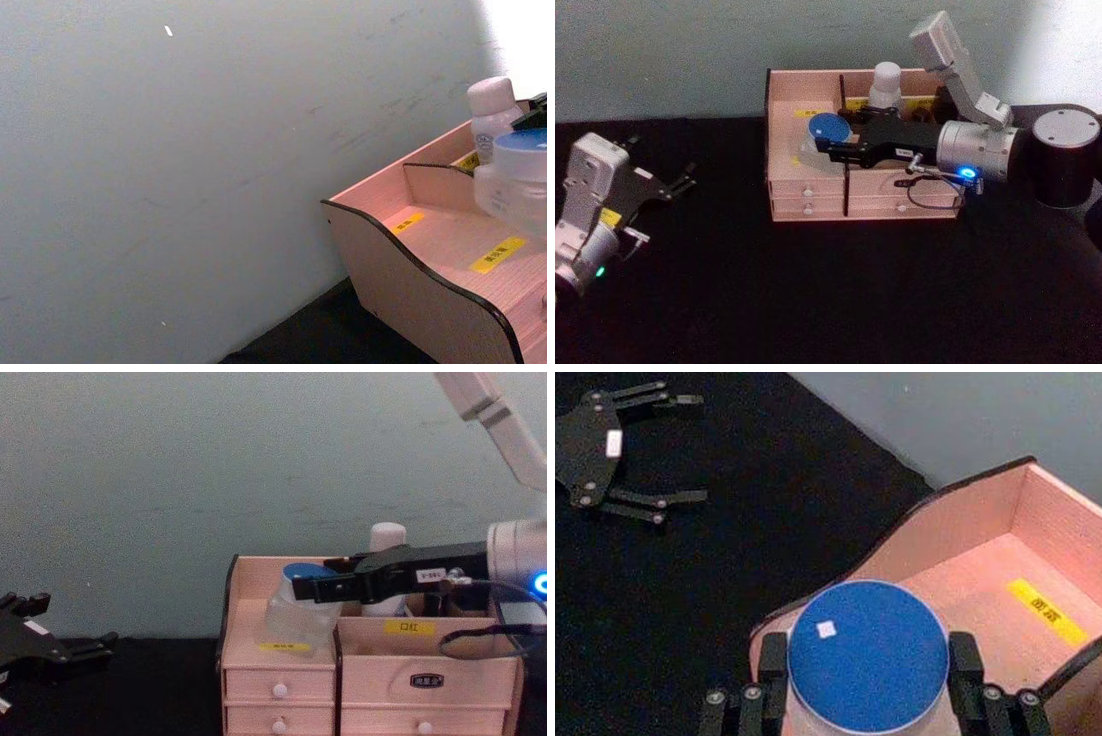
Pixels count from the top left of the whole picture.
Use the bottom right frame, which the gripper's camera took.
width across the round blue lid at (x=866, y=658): 4.6 centimetres
